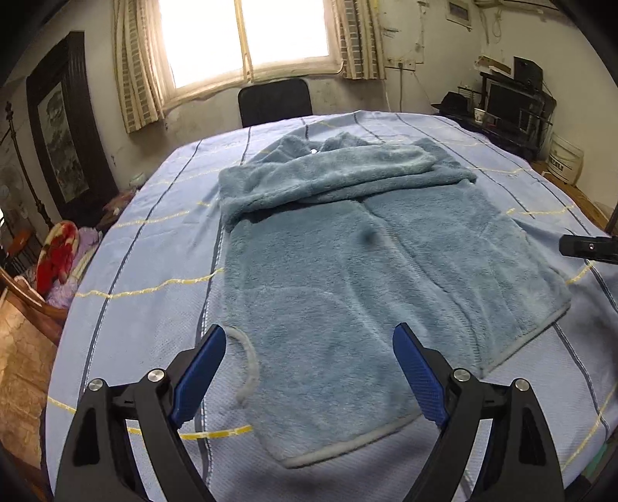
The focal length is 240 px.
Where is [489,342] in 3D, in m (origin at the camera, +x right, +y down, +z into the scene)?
(0.131, 0.058, 0.130)

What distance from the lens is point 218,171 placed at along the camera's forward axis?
42.7 centimetres

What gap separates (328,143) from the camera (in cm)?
37.5

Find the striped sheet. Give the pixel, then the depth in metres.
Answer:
(154, 251), 0.265 metres

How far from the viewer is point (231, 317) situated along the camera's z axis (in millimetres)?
176

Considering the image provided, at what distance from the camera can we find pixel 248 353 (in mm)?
152

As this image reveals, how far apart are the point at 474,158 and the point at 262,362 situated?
556 millimetres

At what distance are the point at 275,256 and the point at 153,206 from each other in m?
0.308

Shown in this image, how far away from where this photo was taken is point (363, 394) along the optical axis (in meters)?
0.122

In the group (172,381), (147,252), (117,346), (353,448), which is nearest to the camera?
(172,381)

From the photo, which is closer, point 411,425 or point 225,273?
point 411,425

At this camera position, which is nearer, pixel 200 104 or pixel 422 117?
pixel 422 117

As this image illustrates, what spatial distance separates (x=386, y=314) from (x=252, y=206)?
17.8 cm

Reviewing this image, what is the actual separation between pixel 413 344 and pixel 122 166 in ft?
6.031

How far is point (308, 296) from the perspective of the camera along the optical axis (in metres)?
0.183

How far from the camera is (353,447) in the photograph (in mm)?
106

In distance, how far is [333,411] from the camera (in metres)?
0.117

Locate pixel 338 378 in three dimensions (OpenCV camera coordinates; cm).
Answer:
(1.7, 7.1, 13.2)
